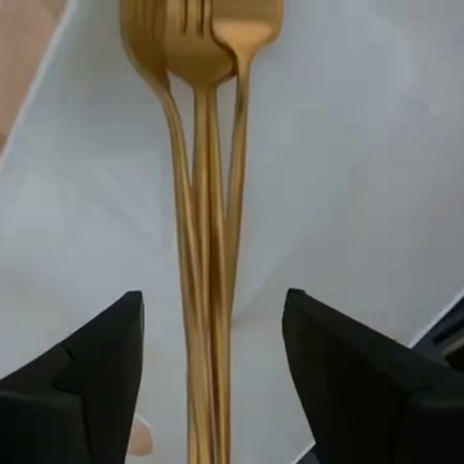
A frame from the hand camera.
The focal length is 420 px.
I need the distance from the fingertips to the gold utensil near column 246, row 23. Approximately 8.8 centimetres.
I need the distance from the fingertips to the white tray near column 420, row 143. Approximately 14.6 centimetres.
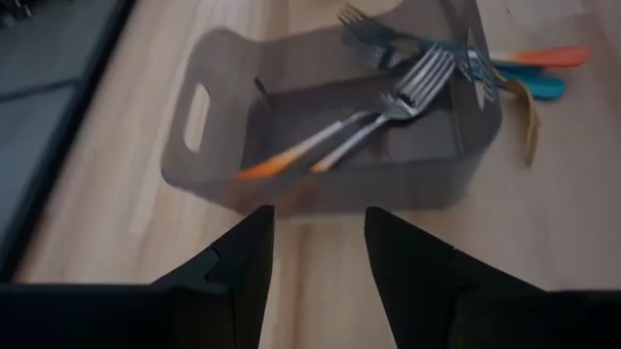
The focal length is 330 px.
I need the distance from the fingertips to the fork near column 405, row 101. Approximately 18.2 centimetres.
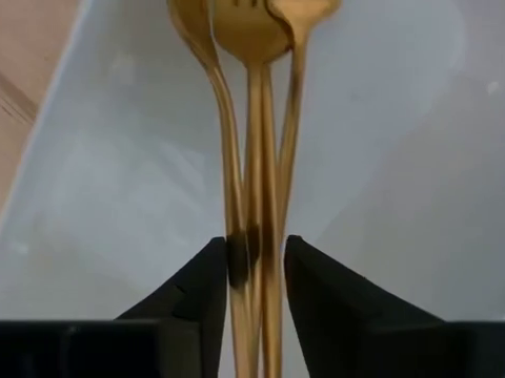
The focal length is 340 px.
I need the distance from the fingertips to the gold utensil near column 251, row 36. Approximately 6.6 centimetres.
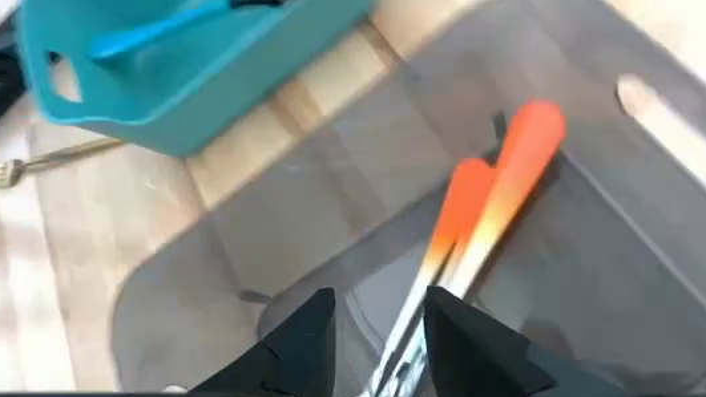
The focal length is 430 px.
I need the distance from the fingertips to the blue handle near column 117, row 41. Approximately 27.9 centimetres.
